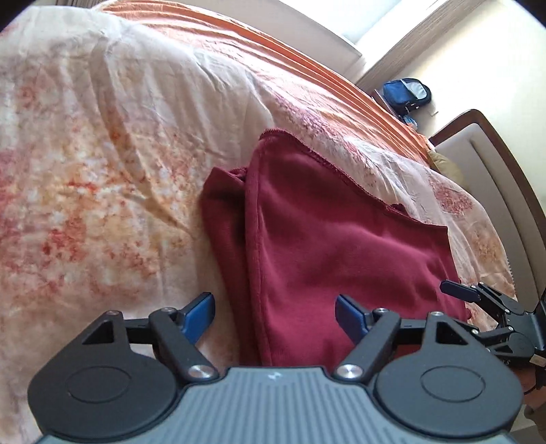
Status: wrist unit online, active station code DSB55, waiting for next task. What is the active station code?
The active station code is DSB55.
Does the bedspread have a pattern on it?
Yes, the bedspread has a pattern on it.
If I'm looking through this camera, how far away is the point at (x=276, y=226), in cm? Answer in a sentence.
Looking through the camera, the point at (x=276, y=226) is about 18.5 cm away.
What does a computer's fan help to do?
It helps keep the computer's parts cool by moving air past them.
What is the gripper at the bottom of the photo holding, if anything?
It does not appear to be holding anything, as its fingers are open.
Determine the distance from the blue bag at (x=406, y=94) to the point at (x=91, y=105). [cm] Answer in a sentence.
The blue bag at (x=406, y=94) and the point at (x=91, y=105) sit about 233.6 cm from each other.
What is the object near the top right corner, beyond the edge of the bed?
It is a blue, bag-like item with dark parts.
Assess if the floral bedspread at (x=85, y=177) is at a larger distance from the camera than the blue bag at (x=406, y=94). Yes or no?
no
